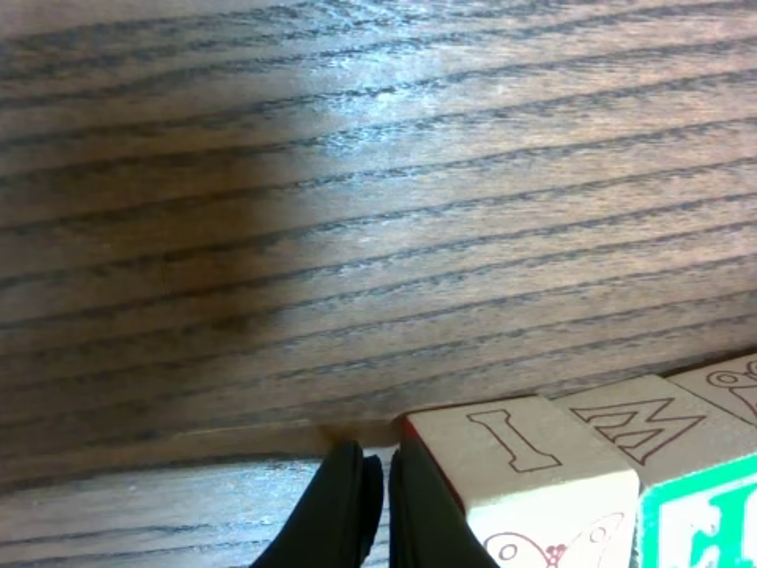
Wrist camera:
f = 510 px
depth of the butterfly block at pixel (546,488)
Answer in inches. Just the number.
3.1
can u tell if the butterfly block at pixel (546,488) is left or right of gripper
right
